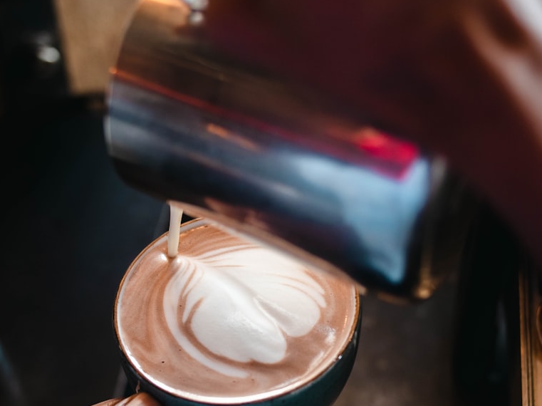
### What's the range from the camera to the cup rim seen at (214, 397)?
[A] 0.05 m
[B] 0.44 m
[C] 0.22 m
[D] 0.11 m
B

### Along the viewing direction, how far away is the point at (482, 95)?
[A] 0.32 m
[B] 0.17 m
A

### Distance of the point at (529, 165) from the lens?
[A] 0.32 m
[B] 0.17 m
A

### In this picture, how far from the camera is the point at (211, 152)?
[A] 0.62 m
[B] 0.36 m
[C] 0.21 m
B

### Measure the straight-line distance from the cup rim seen at (214, 397) to the point at (529, 165).
[A] 0.12 m
[B] 0.37 m
[C] 0.18 m
[D] 0.26 m
C

### Give an estimate of the distance between the point at (211, 152) and the point at (482, 95).
[A] 0.21 m
[B] 0.10 m
[C] 0.45 m
[D] 0.98 m
B

### Please tell me the depth of the point at (517, 184) as seen from the camera.
[A] 0.04 m
[B] 0.17 m
[C] 0.09 m
[D] 0.32 m
D

